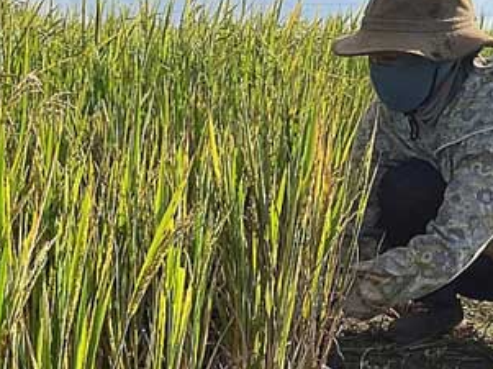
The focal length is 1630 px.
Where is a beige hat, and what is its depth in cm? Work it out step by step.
Pixel: (420, 17)
Endpoints: (334, 41), (474, 10)
Apparent size = √((474 - 334)² + (41 - 10)²) = 143 px
Real size ≈ 29.0 cm
Distance = focal length × real size / apparent size = 1630 × 29.0 / 143 = 330.6 cm
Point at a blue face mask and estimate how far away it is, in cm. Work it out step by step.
Pixel: (408, 81)
Endpoints: (374, 87), (456, 63)
Apparent size = √((456 - 374)² + (87 - 63)²) = 85 px
Real size ≈ 17.6 cm
Distance = focal length × real size / apparent size = 1630 × 17.6 / 85 = 337.5 cm
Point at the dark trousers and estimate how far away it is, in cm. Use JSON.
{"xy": [487, 279], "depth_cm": 368.1}
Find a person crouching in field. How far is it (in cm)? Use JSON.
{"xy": [469, 176], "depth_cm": 331.0}
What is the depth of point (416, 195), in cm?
356.1
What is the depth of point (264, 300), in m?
2.863
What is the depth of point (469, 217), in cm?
330.4
